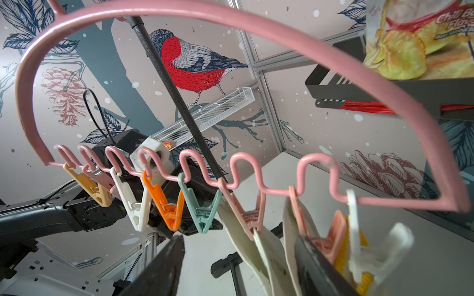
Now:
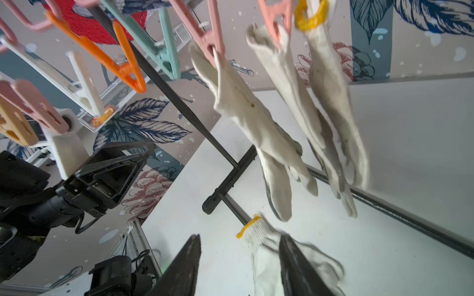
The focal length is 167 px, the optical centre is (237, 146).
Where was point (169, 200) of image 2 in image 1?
hidden
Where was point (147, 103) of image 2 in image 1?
[199, 140]
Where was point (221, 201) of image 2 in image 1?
[229, 271]
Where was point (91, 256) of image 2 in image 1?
[111, 253]
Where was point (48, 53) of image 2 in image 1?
[144, 90]
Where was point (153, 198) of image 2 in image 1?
hidden
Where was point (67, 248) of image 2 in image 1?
[98, 239]
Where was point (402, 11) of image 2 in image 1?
out of view
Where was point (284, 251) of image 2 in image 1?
on the gripper
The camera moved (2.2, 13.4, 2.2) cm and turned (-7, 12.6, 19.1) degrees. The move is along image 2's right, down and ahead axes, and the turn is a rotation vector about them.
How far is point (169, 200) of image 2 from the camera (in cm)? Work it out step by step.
In image 1: hidden, so can't triangulate
Depth: about 64.6 cm
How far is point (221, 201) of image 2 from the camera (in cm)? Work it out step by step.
In image 1: (229, 271)
Lens distortion: small, but non-square pixels can throw off triangulation
Depth: about 50.3 cm
